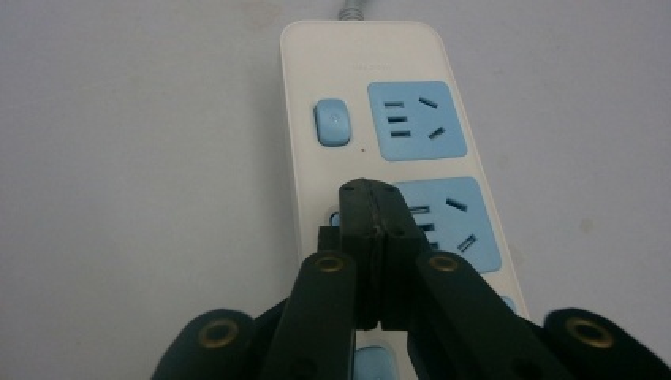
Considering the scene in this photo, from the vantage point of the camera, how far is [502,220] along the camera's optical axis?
0.15 meters

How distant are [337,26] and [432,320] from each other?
0.396 feet

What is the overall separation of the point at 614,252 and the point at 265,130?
6.57 inches

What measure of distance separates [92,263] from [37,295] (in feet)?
0.06

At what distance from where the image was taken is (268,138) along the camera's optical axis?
0.15m

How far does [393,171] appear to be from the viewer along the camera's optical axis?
12.0 centimetres

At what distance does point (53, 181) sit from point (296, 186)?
0.10m

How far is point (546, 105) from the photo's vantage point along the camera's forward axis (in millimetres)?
180

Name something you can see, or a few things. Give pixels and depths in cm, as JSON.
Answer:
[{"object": "power strip", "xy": [380, 103], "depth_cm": 12.9}]

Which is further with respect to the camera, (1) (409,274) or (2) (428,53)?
(2) (428,53)

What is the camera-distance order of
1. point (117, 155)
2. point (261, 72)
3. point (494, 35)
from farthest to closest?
point (494, 35), point (261, 72), point (117, 155)

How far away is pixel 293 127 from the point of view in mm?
121

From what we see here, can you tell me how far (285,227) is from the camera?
137 mm

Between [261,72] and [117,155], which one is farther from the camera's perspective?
[261,72]

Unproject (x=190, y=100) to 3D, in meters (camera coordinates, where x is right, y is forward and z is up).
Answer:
(-0.063, 0.151, 0.039)

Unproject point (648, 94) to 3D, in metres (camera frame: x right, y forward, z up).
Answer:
(0.177, 0.193, 0.054)

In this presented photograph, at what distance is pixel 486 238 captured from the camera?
0.381 ft

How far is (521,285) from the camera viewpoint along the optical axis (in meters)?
0.14
